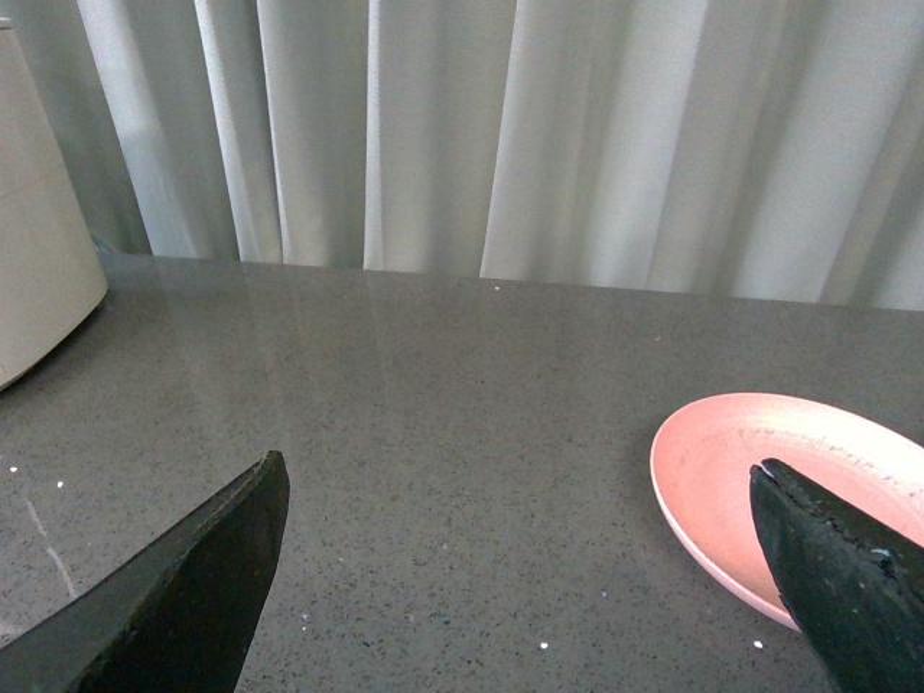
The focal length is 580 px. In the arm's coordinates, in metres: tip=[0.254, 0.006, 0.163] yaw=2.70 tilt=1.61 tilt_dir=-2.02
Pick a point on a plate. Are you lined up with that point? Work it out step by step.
Plate: pixel (735, 469)
Going straight down, the gripper lands: below the picture
Offset right in the picture ≈ 0.210 m
Offset up in the picture ≈ 0.266 m
Picture right, in the arm's axes = (cos(yaw), sin(yaw)) = (cos(2.70), sin(2.70)) = (-0.904, 0.427)
Picture up, in the arm's axes = (-sin(yaw), cos(yaw)) = (-0.427, -0.904)
Move = offset right × picture right + offset up × picture up = 0.210 × (-0.904, 0.427) + 0.266 × (-0.427, -0.904) = (-0.303, -0.151) m
Target = tip + move = (0.254, 0.006) + (-0.303, -0.151) = (-0.049, -0.145) m
Distance to move = √((-0.303)² + (-0.151)²) = 0.339 m
Lined up (within 0.02 m)? 0.339 ≥ 0.02, so no
